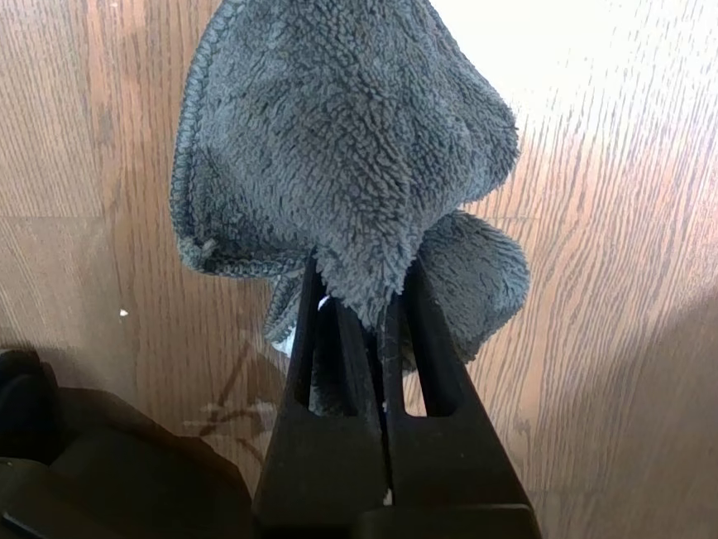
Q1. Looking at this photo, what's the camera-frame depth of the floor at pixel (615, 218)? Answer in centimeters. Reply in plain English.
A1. The camera sees the floor at pixel (615, 218) at a depth of 47.1cm.

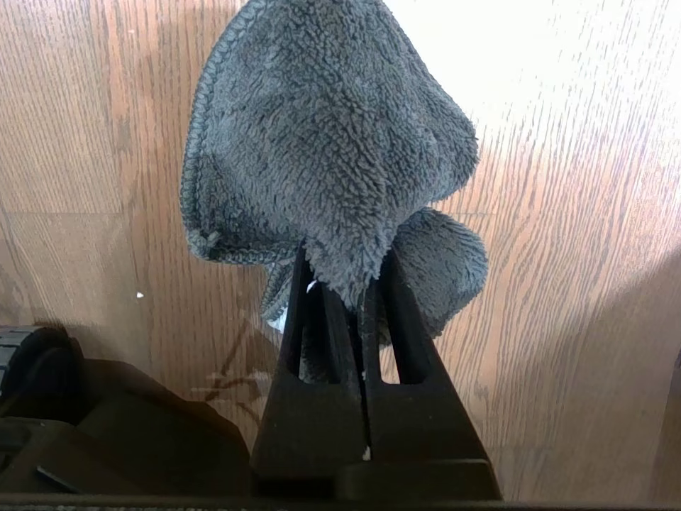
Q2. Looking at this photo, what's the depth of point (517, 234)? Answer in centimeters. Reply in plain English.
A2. The camera sees point (517, 234) at a depth of 47.9cm.

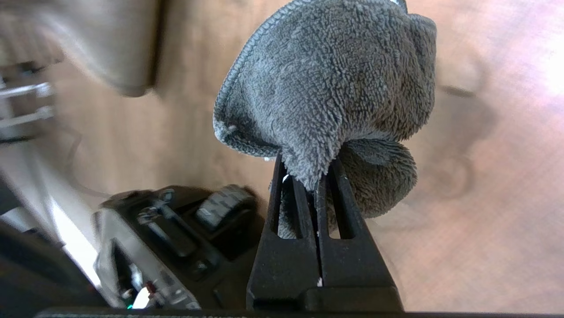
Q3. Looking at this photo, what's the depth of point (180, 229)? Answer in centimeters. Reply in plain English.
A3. The camera sees point (180, 229) at a depth of 48.6cm.

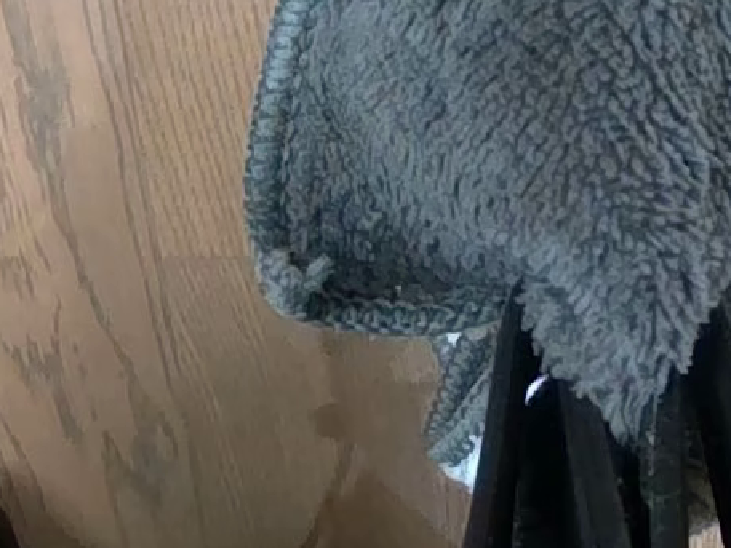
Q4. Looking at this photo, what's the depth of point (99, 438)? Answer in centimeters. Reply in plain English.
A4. The camera sees point (99, 438) at a depth of 54.2cm.

